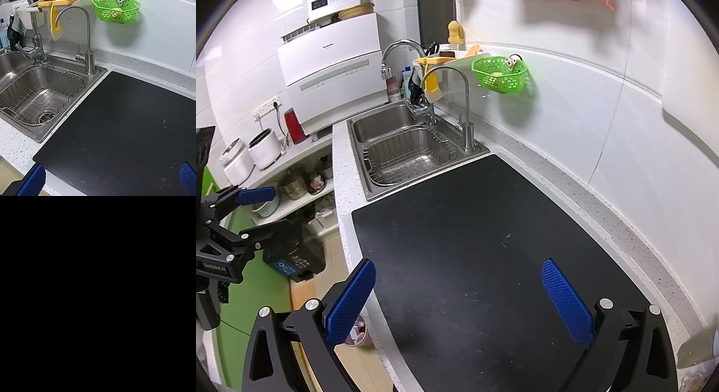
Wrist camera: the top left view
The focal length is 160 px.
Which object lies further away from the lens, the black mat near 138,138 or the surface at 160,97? That's the surface at 160,97.
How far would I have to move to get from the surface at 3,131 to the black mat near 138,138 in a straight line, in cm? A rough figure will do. Estimated: 40 cm.
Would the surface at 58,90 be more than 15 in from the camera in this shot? Yes
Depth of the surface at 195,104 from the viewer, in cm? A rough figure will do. About 50 cm from the camera.
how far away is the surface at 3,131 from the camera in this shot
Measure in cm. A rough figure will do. Roughly 42 cm.
